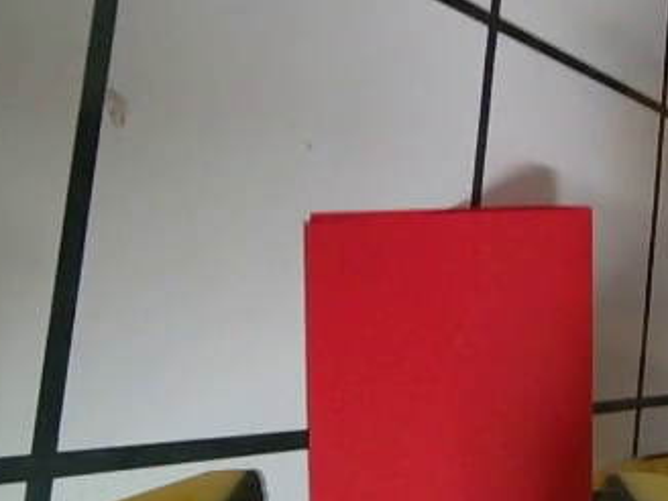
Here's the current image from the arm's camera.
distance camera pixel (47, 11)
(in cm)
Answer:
12.3 cm.
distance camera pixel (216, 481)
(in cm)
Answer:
8.8 cm.
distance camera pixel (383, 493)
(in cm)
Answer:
17.9 cm.
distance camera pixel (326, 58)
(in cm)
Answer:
16.1 cm.
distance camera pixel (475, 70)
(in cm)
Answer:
19.3 cm.
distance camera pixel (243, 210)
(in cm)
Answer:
15.0 cm.
